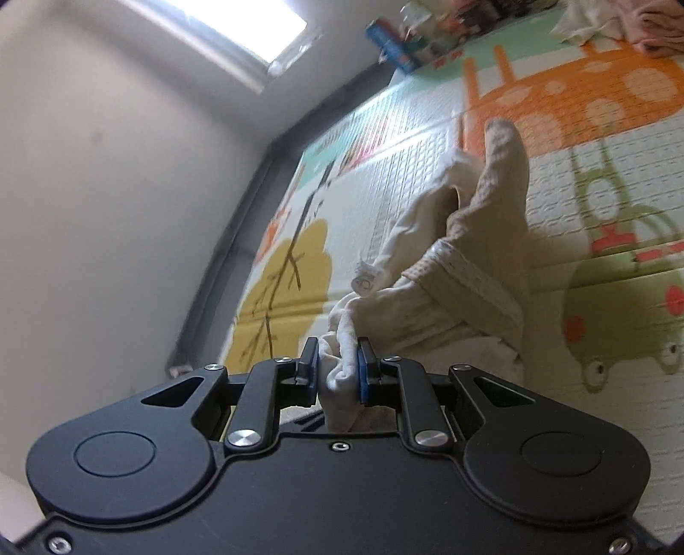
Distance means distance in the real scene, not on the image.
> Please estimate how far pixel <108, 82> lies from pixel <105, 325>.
It's about 1.329 meters.
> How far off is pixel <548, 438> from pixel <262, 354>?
My estimate is 0.481 meters.
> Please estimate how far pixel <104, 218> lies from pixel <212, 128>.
0.851 meters
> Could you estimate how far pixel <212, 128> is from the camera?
1.677 meters, roughly.
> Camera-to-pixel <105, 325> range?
The depth is 1.127 meters.
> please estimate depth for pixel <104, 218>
1.197 meters, roughly.
